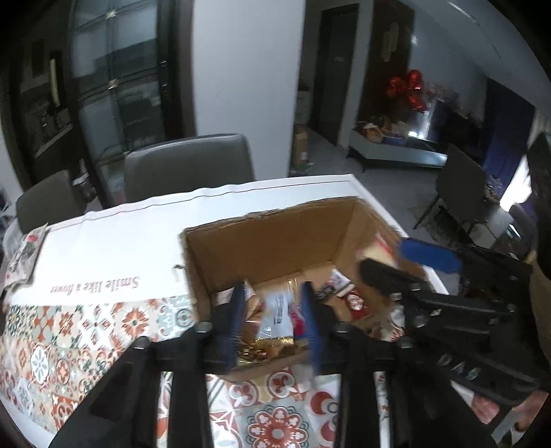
Estimate how far from the lens the cardboard box at pixel (276, 238) is. Answer in centimetres. -> 27.0
I'd like the distance from the camera to the white-and-gold snack packet at pixel (277, 321). Answer in centimetres. -> 29.4
does the spot at pixel (314, 189) sit further than 140 cm away from the lens -> No
Distance of the white-and-gold snack packet at pixel (277, 321) relative to the spot at pixel (176, 343), in centimetres? -> 24.1
